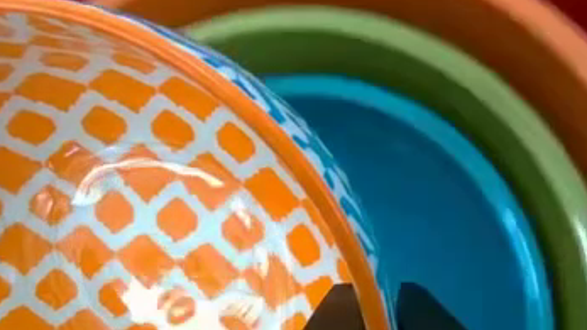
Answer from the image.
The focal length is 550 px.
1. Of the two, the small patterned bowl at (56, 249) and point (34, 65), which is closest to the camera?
point (34, 65)
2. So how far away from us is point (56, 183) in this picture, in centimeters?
14.0 centimeters
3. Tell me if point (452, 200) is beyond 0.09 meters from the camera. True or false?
true
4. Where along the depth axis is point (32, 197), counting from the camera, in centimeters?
14.0 centimeters
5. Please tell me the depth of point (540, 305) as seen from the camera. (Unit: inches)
5.5 inches
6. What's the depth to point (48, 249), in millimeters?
141 millimeters
